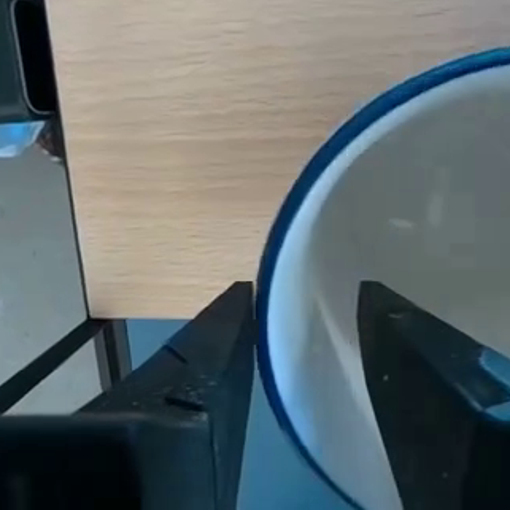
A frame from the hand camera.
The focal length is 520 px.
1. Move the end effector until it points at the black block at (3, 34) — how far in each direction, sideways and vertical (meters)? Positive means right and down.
(-0.103, -0.055)
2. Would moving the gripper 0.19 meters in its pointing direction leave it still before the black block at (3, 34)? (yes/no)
No
